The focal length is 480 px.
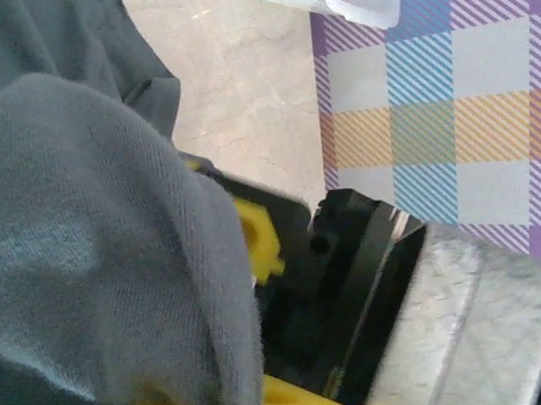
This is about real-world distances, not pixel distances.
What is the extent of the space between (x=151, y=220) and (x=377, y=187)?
27.08 inches

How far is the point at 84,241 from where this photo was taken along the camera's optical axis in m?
0.076

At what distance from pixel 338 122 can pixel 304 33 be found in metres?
0.158

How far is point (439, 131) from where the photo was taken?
67.7cm

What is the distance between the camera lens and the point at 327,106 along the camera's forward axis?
0.749 metres

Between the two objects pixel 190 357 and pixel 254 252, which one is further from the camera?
pixel 254 252

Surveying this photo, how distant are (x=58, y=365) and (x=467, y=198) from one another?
67.4 cm

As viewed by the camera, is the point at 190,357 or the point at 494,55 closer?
the point at 190,357

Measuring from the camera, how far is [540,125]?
0.619 metres

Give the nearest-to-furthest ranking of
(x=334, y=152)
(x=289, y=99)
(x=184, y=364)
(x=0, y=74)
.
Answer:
(x=184, y=364) < (x=0, y=74) < (x=289, y=99) < (x=334, y=152)

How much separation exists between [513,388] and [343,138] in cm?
68.4

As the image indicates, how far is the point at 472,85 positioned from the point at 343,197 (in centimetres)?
55.4

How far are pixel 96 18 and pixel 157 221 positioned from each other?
12.01 inches

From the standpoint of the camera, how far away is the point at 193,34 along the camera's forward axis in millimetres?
446

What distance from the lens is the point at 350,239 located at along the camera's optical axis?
0.469ft

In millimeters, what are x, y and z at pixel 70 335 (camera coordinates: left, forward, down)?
(35, 80, 23)

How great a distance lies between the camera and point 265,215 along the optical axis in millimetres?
137

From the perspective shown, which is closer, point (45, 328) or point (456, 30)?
point (45, 328)

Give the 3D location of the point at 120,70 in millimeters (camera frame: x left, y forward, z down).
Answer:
(112, 350, -99)

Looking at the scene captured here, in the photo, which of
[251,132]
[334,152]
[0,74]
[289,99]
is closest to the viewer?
[0,74]

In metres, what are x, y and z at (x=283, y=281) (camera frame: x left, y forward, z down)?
(-0.004, 0.137, 0.023)

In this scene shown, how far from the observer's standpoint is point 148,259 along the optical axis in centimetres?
7.6

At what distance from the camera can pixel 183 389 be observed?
0.070m
